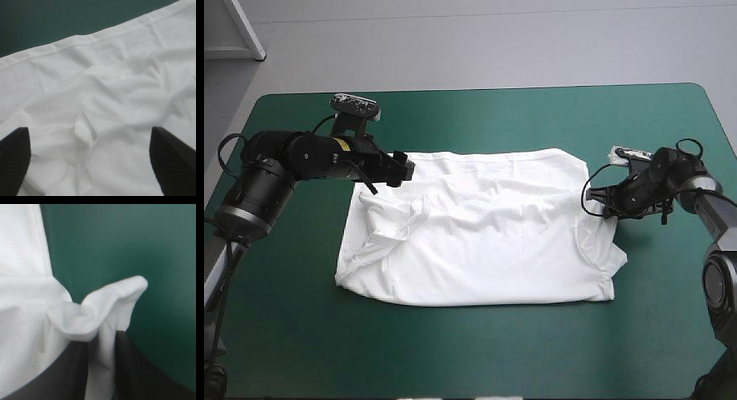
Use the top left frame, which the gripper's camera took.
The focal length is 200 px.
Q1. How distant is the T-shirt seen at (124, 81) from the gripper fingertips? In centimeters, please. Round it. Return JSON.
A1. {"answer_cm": 26}

